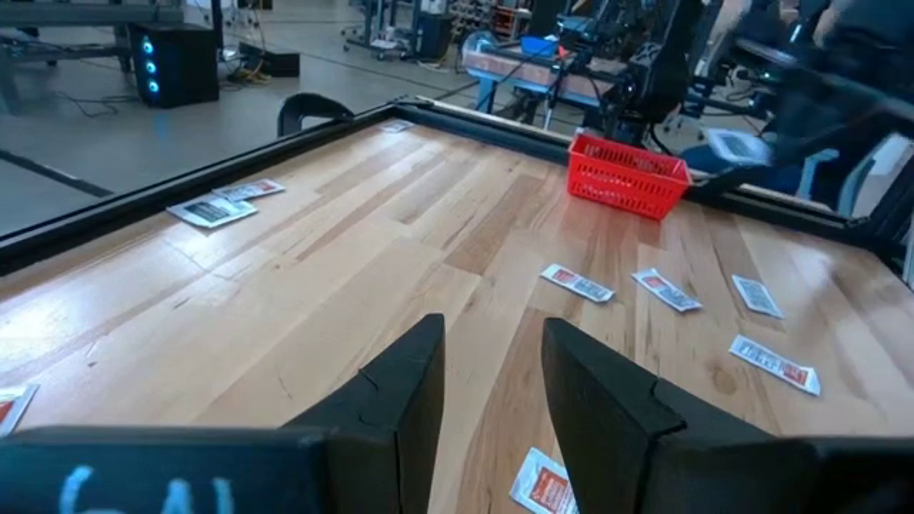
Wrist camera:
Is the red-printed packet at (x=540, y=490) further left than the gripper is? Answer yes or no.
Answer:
no
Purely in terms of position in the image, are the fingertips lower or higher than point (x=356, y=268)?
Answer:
The fingertips are lower in the image.
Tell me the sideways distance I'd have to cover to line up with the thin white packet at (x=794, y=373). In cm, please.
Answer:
It's 25.4 centimetres to the right.
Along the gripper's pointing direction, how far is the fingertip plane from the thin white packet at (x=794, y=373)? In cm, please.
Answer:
21.6 centimetres forward.
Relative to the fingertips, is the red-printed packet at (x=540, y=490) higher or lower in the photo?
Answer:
The red-printed packet at (x=540, y=490) is lower in the photo.
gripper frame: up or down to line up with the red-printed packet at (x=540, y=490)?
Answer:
Move down.
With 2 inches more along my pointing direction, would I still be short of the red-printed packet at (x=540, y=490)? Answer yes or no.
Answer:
yes
